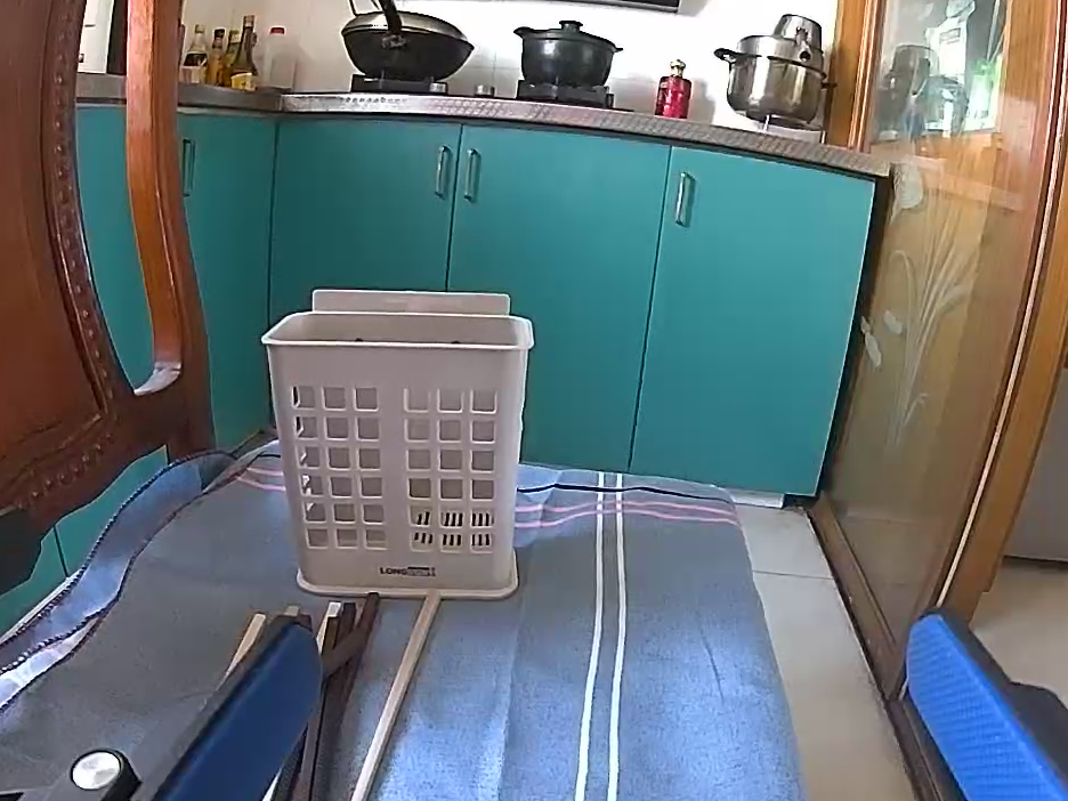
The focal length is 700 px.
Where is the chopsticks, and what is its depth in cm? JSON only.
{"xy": [375, 761], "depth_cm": 26.8}
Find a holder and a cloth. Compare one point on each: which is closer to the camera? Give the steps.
Holder: at (399, 443), depth ≈ 36.2 cm
Cloth: at (628, 762), depth ≈ 28.6 cm
Depths: 28.6 < 36.2
Closer: cloth
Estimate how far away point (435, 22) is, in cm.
137.5
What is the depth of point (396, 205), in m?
1.35
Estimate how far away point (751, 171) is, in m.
1.30
